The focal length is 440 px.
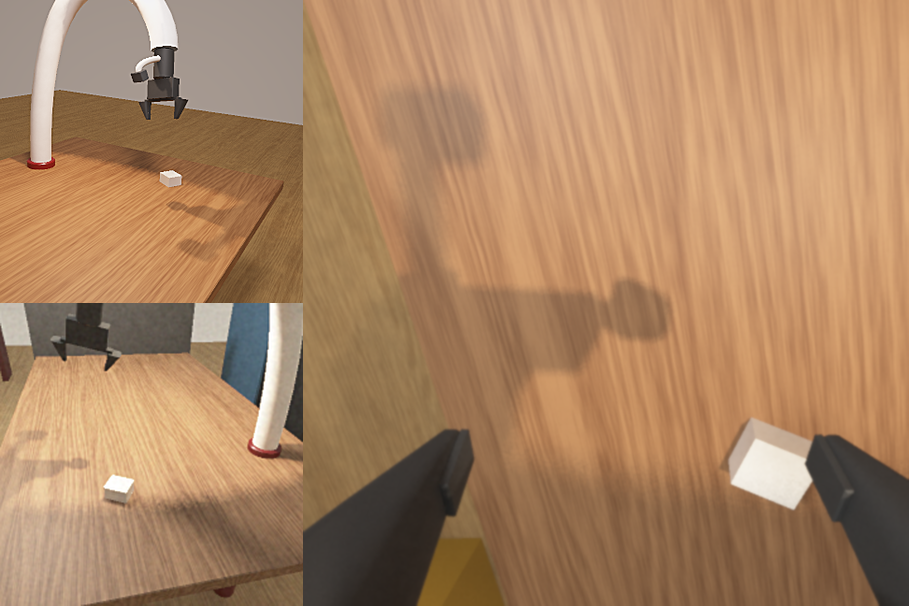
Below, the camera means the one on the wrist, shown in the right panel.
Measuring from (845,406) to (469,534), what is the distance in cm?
139.5

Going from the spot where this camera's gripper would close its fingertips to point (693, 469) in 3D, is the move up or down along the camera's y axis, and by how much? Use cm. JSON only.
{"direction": "down", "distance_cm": 10.9}

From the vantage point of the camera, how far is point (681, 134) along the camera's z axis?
0.304 m

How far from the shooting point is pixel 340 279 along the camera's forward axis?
120.8 cm

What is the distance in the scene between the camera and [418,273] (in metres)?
0.379

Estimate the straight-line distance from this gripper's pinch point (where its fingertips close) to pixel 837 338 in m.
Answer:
0.269

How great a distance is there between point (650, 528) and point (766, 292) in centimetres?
24.8

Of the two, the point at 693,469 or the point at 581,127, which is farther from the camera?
the point at 693,469

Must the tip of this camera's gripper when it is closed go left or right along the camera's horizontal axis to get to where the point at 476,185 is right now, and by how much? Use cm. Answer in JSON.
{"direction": "left", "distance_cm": 11.1}

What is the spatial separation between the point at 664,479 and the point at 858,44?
355 mm

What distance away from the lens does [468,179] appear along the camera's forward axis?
1.130 feet

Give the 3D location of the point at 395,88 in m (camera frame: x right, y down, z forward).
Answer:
(-0.161, -0.165, 0.335)

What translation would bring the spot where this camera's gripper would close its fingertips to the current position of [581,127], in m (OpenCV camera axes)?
(-0.026, -0.163, 0.206)

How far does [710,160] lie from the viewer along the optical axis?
0.305 m

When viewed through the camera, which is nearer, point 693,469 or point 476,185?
point 476,185

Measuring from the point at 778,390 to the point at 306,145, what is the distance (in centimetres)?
126.7

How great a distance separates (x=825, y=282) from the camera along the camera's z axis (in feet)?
1.028

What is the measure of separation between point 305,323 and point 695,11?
4.561 feet

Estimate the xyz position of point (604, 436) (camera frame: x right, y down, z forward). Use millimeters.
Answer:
(-1, 119, 389)

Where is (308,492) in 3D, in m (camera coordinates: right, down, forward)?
(-1.017, 0.650, 1.493)

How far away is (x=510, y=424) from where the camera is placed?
407mm

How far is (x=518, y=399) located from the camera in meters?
0.396

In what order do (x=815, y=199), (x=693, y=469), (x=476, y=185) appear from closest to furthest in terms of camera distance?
1. (x=815, y=199)
2. (x=476, y=185)
3. (x=693, y=469)

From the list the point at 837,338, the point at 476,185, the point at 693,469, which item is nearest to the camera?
the point at 837,338

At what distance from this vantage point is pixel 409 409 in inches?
50.96

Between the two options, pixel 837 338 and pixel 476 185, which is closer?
pixel 837 338

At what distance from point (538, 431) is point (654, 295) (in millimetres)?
170
